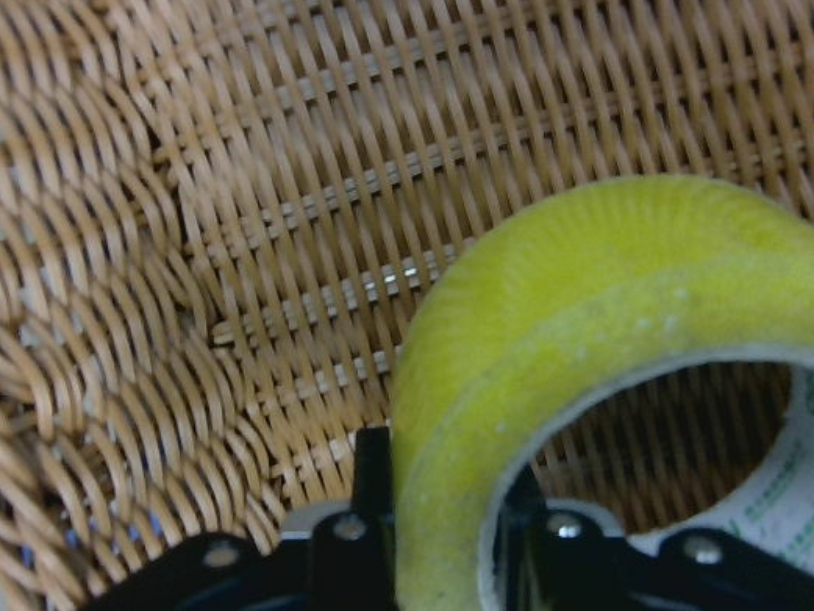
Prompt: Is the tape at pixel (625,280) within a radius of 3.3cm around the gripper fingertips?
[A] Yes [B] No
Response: B

